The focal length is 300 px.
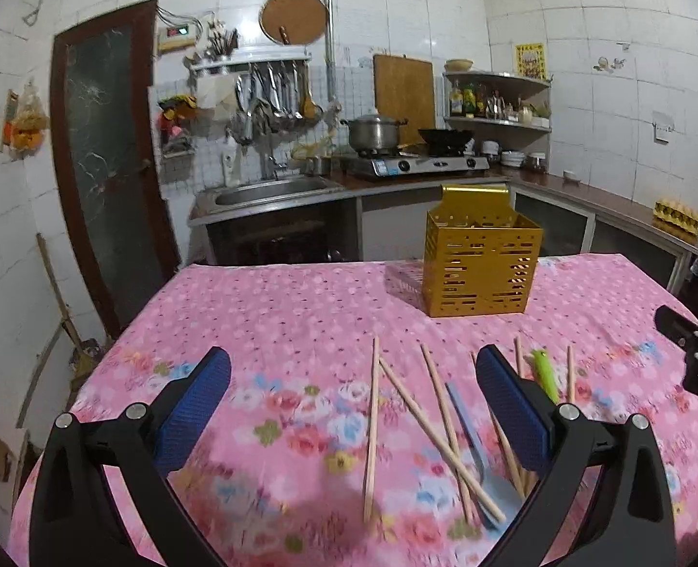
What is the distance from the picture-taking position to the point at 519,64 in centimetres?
145.2

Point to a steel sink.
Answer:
(274,190)

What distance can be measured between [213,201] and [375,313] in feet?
3.152

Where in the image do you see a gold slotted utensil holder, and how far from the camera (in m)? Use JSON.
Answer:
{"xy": [482, 267], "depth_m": 0.365}

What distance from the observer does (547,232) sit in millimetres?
1285

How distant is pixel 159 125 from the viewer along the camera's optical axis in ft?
3.597

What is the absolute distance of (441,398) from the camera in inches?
10.93

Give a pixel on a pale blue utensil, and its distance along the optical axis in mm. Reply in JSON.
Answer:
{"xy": [501, 491], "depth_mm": 178}

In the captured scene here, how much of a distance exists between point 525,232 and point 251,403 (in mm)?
384

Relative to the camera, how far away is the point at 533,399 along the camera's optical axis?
0.228 feet

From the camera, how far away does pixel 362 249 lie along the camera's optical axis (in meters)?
1.227

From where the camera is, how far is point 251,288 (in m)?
0.491

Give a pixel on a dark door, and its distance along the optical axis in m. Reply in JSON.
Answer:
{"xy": [105, 151], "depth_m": 1.029}

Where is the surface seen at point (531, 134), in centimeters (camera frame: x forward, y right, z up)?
(161.4, 127.9, 101.9)

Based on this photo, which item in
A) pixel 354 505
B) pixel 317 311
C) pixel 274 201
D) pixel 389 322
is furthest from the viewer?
pixel 274 201

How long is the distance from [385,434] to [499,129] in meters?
2.279

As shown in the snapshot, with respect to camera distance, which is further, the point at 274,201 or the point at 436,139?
the point at 436,139

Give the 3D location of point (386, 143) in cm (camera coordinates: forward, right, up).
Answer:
(125.9, 17.3, 63.7)

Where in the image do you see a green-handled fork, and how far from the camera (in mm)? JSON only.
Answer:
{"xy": [545, 373], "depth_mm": 270}

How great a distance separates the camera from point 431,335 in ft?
1.208

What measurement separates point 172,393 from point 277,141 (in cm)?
152.1

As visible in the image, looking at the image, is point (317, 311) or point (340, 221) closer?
point (317, 311)

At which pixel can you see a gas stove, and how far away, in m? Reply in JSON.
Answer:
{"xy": [420, 163], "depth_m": 1.221}
